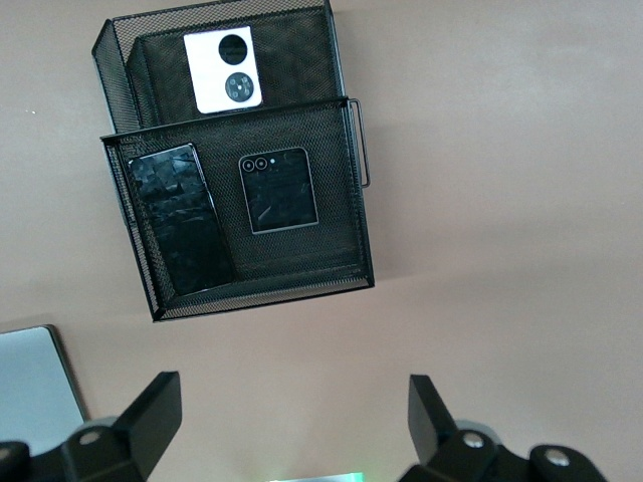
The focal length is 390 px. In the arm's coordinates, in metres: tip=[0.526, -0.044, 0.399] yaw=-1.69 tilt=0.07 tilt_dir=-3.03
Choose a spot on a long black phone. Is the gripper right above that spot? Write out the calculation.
Long black phone: pixel (173, 191)
Where the gripper would land: (308, 235)
Gap right in the image ≈ -0.140 m
Gap up in the image ≈ 0.069 m
Image right, in the arm's axes = (cos(yaw), sin(yaw)) = (cos(-1.69), sin(-1.69)) = (-0.119, -0.993)
Image up, in the arm's axes = (-sin(yaw), cos(yaw)) = (0.993, -0.119)
Move = gap right × image right + gap up × image up = -0.140 × (-0.119, -0.993) + 0.069 × (0.993, -0.119) = (0.085, 0.131) m
Target = tip + move = (0.526, -0.044) + (0.085, 0.131) = (0.611, 0.087) m
Length of the move = √(0.085² + 0.131²) = 0.156 m
Lined up (within 0.02 m)? 0.156 ≥ 0.02, so no
